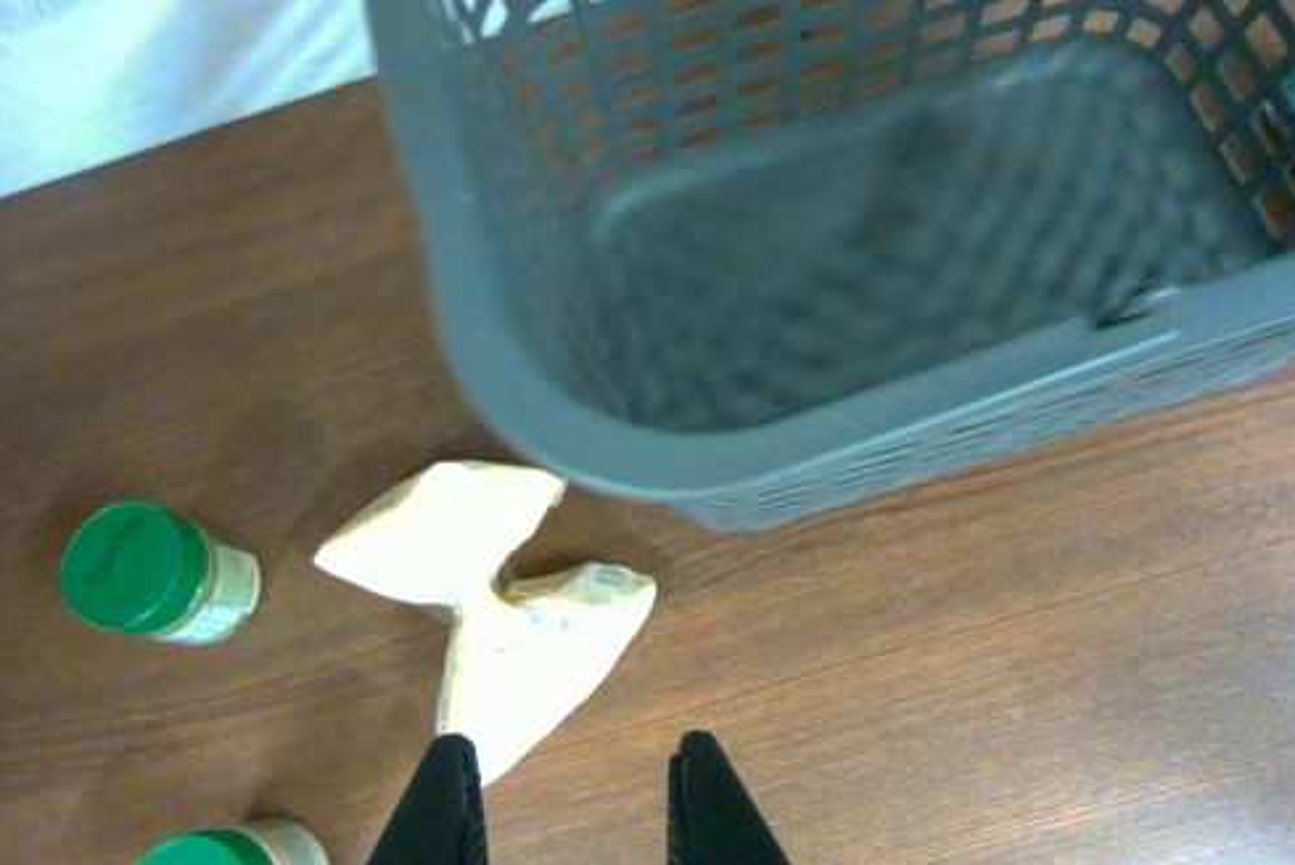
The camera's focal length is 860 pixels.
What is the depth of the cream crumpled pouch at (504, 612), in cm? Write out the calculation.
Physical size: about 14.9 cm
Edges: (392, 490), (585, 700)
Size in the image = sqrt((585 - 392)^2 + (700 - 490)^2) = 285 px
Distance from the camera = focal length * physical size / size in the image = 860 * 14.9 / 285 = 45.0 cm
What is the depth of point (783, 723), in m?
0.456
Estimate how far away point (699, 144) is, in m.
0.516
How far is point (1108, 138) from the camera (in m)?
0.503
